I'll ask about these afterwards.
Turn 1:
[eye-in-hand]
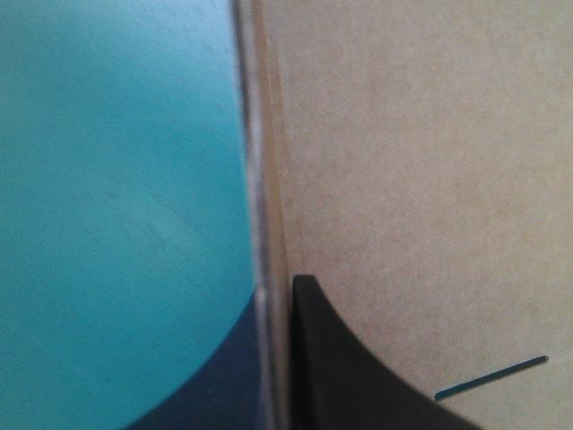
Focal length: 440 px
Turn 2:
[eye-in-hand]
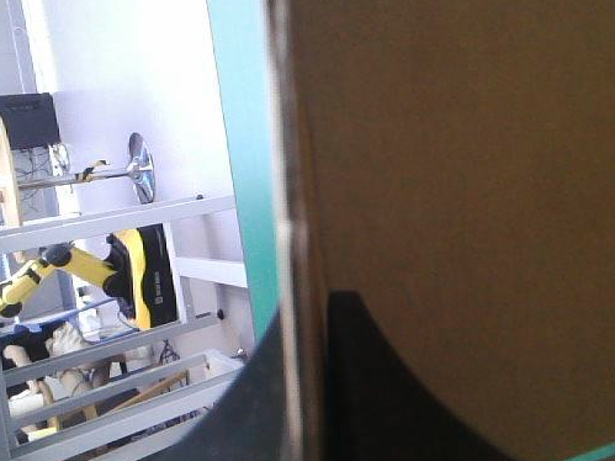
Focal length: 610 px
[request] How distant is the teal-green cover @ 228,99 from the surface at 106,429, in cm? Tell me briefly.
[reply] approx 203.6 cm
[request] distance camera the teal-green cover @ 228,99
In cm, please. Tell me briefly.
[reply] 57.2 cm from the camera.
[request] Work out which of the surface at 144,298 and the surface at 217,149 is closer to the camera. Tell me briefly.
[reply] Should be the surface at 217,149.
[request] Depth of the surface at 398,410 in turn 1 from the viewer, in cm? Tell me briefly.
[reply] 6.1 cm.
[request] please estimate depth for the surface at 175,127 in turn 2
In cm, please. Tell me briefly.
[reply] Depth: 340.4 cm.
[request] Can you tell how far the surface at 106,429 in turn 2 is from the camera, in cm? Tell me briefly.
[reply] Somewhere near 230.8 cm.
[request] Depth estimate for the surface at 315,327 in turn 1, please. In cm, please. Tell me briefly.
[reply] 8.8 cm, roughly.
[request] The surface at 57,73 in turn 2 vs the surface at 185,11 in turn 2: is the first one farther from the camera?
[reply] Yep.
